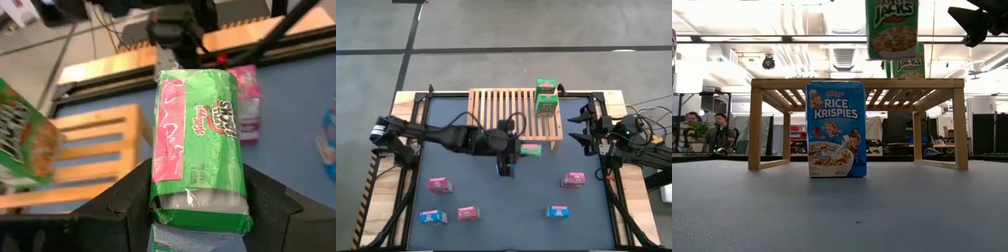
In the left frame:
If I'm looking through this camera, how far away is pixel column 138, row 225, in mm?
Approximately 69mm
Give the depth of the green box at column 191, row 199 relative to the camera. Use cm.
Approximately 7.6cm
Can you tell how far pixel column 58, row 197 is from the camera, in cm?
Approximately 24.4cm
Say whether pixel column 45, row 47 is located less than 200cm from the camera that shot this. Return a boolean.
False
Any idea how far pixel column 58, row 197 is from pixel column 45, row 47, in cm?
Approximately 296.3cm
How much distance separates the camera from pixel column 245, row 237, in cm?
Approximately 8.2cm
